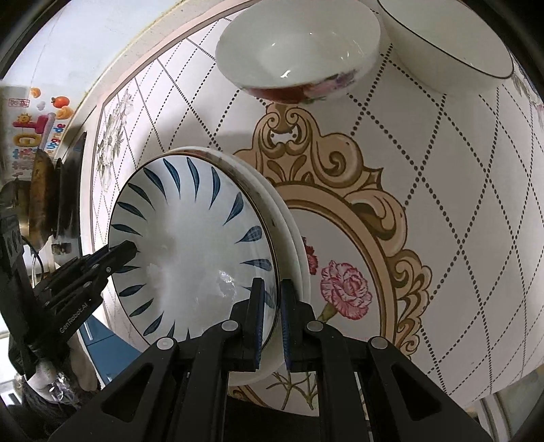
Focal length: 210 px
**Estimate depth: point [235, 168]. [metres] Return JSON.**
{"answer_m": 0.109}

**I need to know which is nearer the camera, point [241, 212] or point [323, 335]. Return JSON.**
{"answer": "point [323, 335]"}

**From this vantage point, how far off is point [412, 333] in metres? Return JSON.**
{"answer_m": 0.123}

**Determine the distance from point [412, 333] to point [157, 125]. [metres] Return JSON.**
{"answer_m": 0.338}

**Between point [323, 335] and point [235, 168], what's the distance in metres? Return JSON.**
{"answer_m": 0.091}

